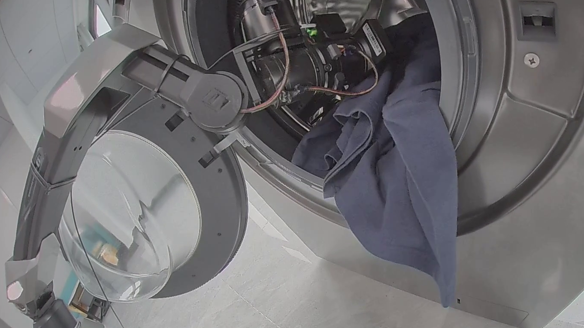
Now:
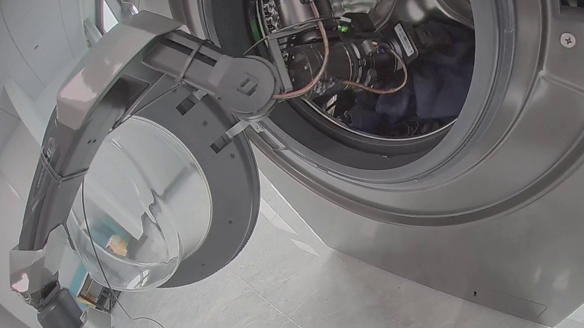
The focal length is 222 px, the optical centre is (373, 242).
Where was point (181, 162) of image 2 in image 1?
[167, 174]
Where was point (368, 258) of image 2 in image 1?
[356, 267]
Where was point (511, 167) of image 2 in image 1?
[482, 183]
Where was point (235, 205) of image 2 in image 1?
[224, 217]
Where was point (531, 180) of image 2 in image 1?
[502, 195]
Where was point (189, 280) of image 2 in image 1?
[180, 290]
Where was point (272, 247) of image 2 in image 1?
[262, 256]
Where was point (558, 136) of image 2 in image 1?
[525, 153]
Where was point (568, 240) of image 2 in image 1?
[542, 250]
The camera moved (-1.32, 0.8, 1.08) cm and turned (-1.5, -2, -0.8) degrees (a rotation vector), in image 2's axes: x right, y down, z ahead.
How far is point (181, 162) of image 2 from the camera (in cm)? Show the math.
Match in image 1: (167, 174)
Lens distortion: too large to triangulate
Depth by eye ≈ 26.2 cm
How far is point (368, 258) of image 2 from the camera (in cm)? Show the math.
Match in image 1: (356, 267)
Lens distortion: small
With the camera's turn undone = (356, 267) rotated by (1.5, 2, 0.8) degrees = (364, 261)
Parallax in x = 364 - 368 = -4 px, too small to triangulate
Depth by eye ≈ 54.6 cm
